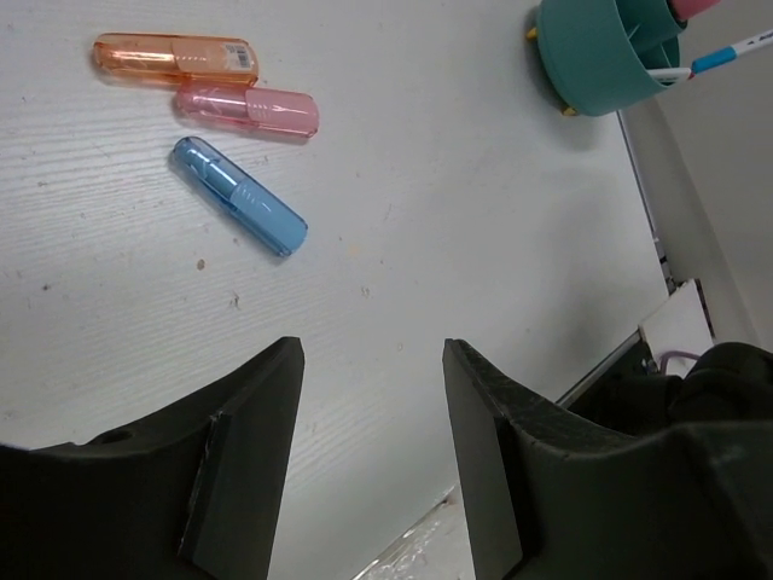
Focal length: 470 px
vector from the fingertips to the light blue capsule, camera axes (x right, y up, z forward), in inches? [-3.1, 2.5, 4.5]
